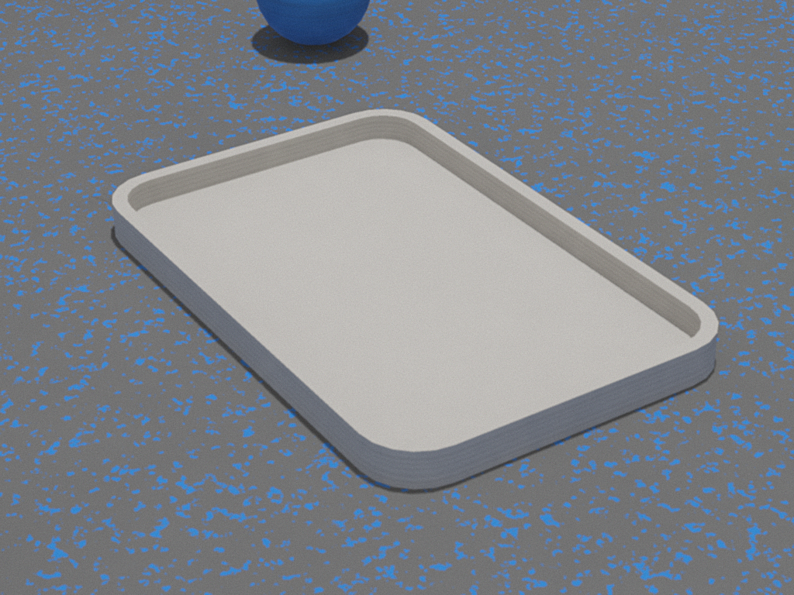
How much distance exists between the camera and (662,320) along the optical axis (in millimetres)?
527

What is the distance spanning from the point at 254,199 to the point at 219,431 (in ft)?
0.39

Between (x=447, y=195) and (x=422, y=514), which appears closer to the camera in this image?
(x=422, y=514)

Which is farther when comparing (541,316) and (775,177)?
(775,177)

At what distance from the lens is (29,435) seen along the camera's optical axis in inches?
19.26

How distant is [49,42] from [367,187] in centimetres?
17.1

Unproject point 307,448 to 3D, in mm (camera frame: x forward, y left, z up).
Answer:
(483, 23, -39)

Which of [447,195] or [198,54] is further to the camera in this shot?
[198,54]

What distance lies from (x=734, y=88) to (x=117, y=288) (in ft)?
0.78

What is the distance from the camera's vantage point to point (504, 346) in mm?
517

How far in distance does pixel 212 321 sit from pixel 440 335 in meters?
0.06

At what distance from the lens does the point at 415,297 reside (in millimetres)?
540

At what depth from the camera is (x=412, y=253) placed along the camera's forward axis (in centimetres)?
56.1

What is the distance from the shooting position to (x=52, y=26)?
0.72 m

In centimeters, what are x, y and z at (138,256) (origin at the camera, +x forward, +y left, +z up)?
(56.4, 7.7, 1.2)

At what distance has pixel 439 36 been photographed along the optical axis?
0.70 metres

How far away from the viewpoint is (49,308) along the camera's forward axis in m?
0.54

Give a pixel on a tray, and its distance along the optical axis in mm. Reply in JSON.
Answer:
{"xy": [412, 294], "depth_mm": 541}
